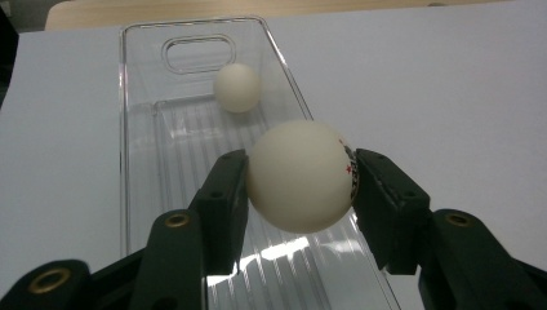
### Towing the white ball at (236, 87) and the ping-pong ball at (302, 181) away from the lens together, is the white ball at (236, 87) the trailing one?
No.

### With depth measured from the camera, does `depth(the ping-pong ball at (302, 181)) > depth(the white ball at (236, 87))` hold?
No.

